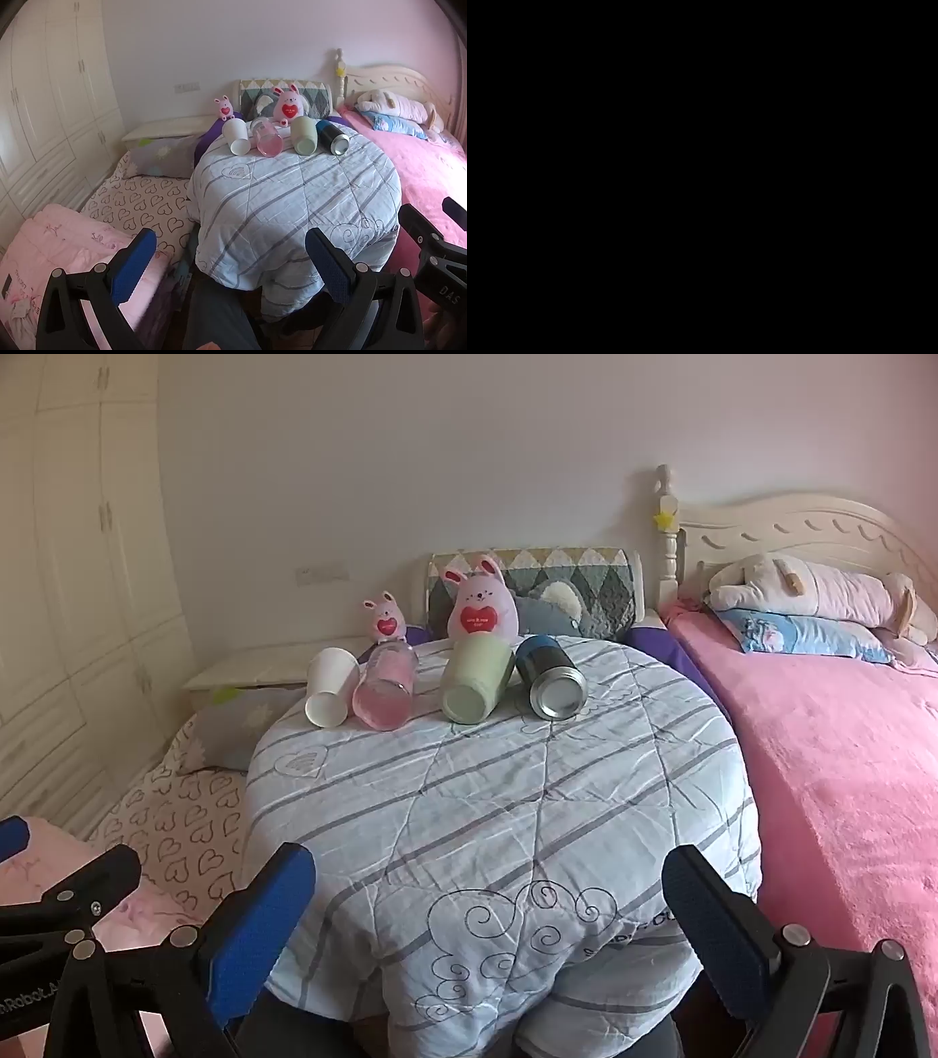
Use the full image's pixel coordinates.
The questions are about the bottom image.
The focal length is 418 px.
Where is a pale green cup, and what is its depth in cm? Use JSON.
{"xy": [476, 681], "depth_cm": 44.3}
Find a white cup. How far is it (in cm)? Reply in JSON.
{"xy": [329, 689], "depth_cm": 46.8}
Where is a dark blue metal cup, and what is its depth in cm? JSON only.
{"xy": [551, 676], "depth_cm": 43.2}
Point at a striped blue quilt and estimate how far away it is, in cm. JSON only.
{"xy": [495, 808], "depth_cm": 33.5}
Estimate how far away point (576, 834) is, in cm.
29.8
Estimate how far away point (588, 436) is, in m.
1.13
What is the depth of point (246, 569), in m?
1.60
